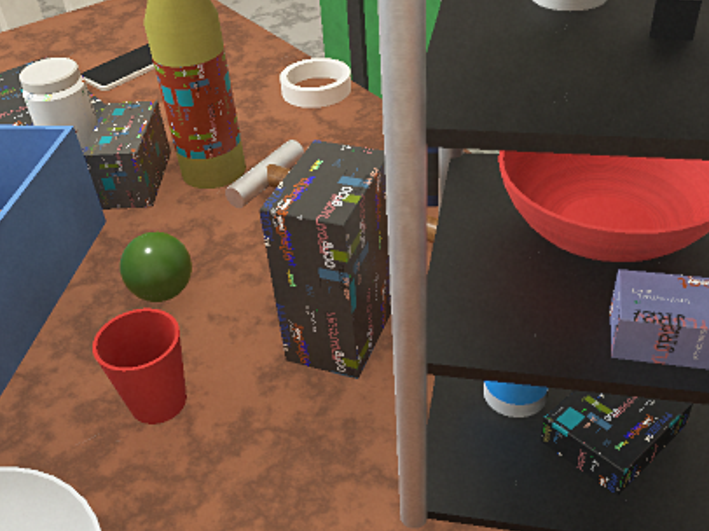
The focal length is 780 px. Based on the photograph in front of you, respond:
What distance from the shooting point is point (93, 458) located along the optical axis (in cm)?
60.9

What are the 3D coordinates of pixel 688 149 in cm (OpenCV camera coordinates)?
(14.0, -4.8, 33.0)

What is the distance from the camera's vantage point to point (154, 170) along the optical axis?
34.72 inches

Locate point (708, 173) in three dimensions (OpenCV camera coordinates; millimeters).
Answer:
(231, -59, 514)

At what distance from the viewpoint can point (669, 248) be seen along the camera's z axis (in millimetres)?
459

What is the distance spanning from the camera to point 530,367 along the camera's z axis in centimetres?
43.9

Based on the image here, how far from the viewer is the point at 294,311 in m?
0.630

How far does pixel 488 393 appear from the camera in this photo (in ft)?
1.997

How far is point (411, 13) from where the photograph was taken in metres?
0.306

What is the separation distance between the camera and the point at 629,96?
357 mm

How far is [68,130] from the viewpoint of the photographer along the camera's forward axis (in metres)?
0.770

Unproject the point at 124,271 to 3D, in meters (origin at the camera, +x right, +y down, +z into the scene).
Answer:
(-0.211, 0.006, 0.710)
